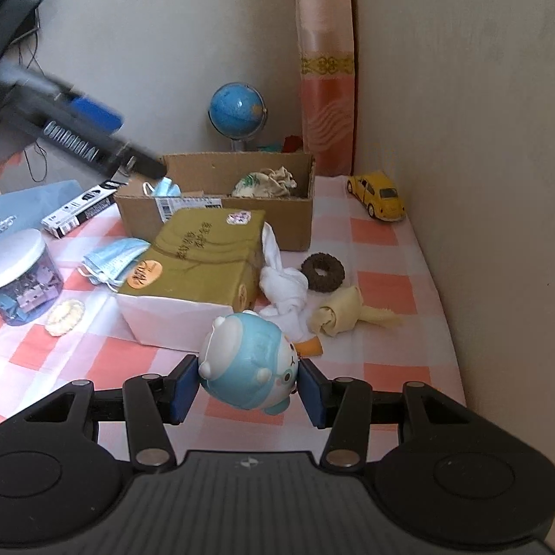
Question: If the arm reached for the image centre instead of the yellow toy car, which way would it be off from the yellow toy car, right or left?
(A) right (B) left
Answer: B

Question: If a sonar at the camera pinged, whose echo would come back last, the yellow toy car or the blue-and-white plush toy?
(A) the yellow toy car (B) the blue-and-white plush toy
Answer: A

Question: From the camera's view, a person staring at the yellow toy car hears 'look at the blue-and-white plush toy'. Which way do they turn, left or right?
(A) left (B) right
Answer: A

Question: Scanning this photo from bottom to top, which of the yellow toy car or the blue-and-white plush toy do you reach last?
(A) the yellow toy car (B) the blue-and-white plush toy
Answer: A

